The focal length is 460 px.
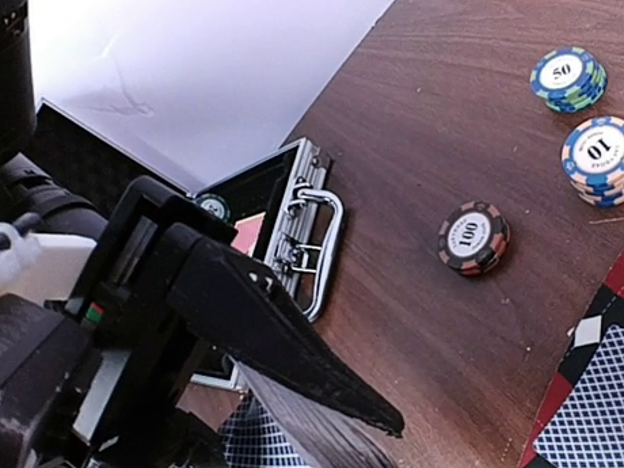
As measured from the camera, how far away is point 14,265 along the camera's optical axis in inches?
3.15

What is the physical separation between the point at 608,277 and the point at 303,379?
142 millimetres

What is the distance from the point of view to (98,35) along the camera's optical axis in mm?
428

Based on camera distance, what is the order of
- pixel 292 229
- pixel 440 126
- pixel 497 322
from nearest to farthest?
1. pixel 497 322
2. pixel 440 126
3. pixel 292 229

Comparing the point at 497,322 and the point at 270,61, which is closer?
the point at 497,322

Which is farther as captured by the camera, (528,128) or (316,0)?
(316,0)

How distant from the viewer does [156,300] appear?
0.115m

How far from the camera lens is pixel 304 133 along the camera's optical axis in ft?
1.486

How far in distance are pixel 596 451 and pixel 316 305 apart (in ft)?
0.655

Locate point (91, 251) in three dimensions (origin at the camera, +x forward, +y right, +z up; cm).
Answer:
(12.2, -6.3, -0.5)

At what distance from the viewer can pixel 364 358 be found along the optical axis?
0.263 metres

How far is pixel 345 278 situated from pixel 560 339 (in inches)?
6.18

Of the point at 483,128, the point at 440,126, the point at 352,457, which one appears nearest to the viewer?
the point at 352,457

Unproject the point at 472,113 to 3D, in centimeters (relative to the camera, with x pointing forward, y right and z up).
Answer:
(28.6, 10.6, 8.1)

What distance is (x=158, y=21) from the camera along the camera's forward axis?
1.445 ft

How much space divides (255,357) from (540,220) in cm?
16.8

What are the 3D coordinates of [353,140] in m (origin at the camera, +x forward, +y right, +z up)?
(0.381, 0.034, 0.079)

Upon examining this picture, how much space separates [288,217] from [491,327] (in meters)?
0.182

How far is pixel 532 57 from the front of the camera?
0.869ft

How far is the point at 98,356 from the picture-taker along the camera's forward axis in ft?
0.294

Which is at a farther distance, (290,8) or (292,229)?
(290,8)

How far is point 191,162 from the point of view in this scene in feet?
1.733

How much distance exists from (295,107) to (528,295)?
39.1cm
